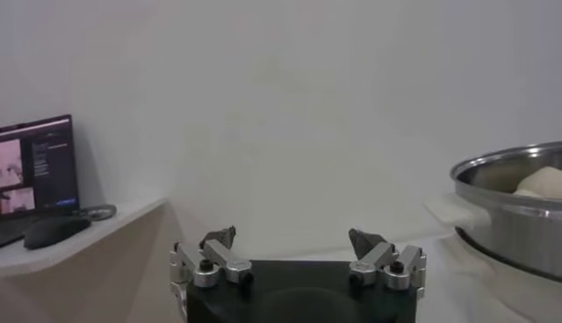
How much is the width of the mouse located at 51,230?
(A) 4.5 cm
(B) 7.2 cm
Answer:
(A)
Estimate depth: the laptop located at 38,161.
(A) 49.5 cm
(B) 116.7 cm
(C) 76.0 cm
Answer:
(C)
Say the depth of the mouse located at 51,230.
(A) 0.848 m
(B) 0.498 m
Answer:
(B)
